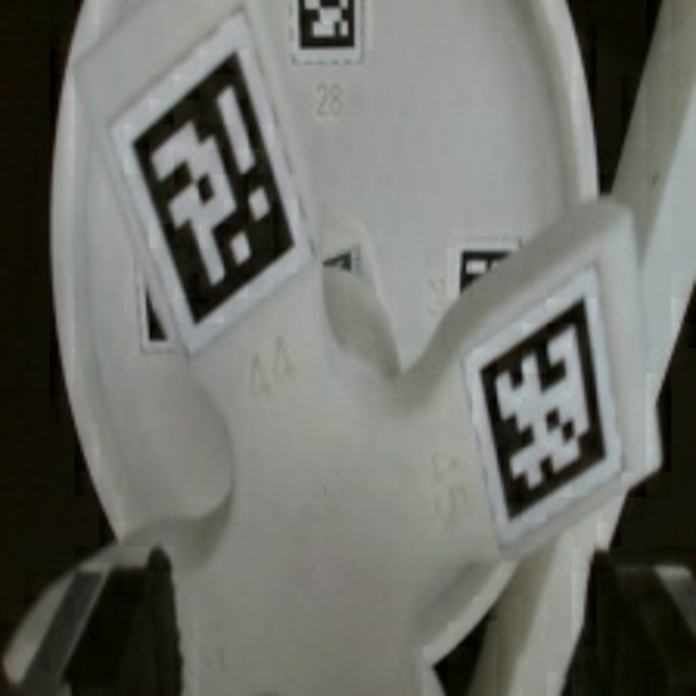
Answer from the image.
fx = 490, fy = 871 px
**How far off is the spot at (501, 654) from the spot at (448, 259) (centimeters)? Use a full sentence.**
The distance separating the spot at (448, 259) and the spot at (501, 654) is roughly 10.2 centimeters.

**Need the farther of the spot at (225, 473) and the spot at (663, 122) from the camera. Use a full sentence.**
From the camera's viewpoint, the farther of the spot at (225, 473) and the spot at (663, 122) is the spot at (225, 473).

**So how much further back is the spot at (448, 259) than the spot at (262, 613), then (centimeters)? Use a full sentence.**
The depth offset of the spot at (448, 259) relative to the spot at (262, 613) is 9.8 centimeters.

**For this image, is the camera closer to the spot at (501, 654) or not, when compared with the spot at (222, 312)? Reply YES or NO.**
NO

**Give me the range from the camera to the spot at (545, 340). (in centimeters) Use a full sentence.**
The camera is separated from the spot at (545, 340) by 8.9 centimeters.

